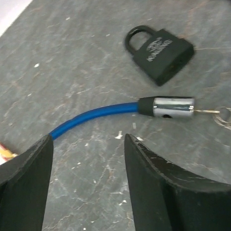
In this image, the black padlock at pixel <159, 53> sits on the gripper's right.
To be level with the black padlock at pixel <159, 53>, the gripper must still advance 13 centimeters.
